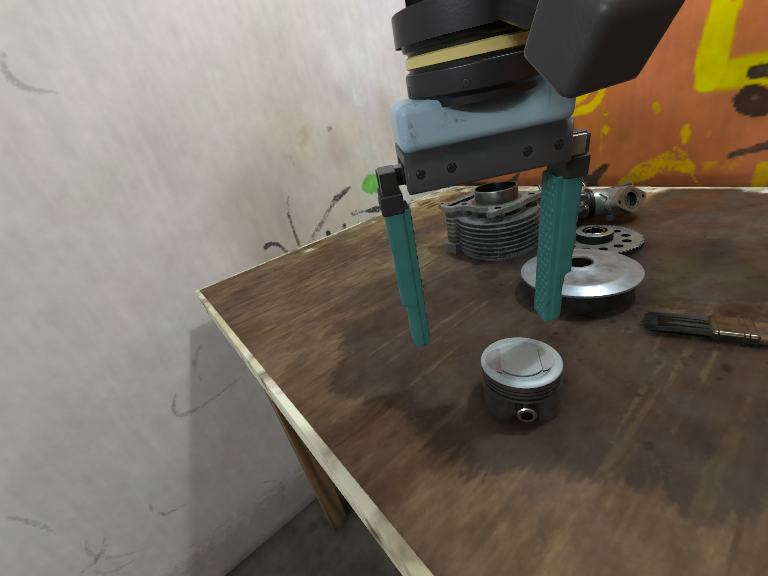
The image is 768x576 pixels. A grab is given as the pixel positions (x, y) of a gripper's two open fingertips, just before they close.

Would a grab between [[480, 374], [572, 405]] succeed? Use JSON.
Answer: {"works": true}

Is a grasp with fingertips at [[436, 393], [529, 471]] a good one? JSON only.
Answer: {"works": false, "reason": "misses"}

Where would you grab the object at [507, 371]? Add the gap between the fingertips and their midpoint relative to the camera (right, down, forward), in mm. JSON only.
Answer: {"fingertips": [[469, 386], [578, 393]], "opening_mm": 76, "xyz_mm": [103, 76, 252]}

